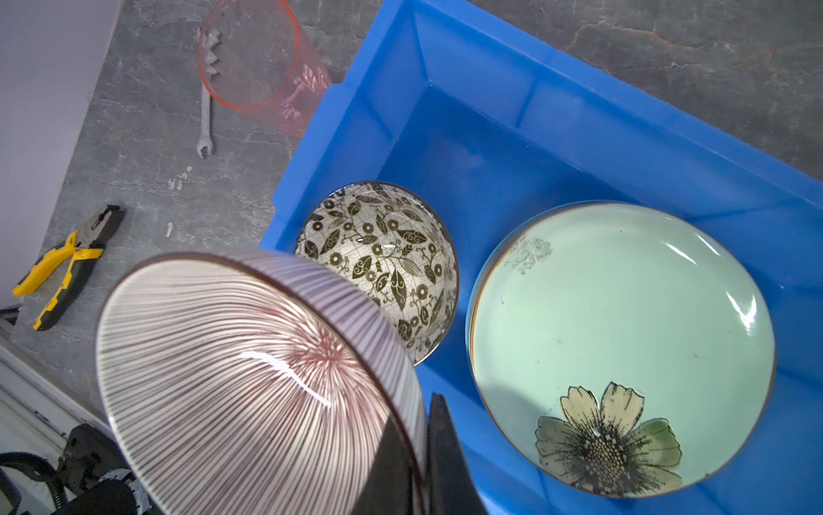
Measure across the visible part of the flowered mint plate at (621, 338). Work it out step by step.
Actual size ≈ 19.6 cm
Opposite edges: (550, 474), (686, 222)
Size in pixels = √((686 − 550)² + (474 − 222)²) = 286 px
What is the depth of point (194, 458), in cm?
11.0
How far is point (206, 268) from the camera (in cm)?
8.6
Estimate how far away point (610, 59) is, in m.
0.252
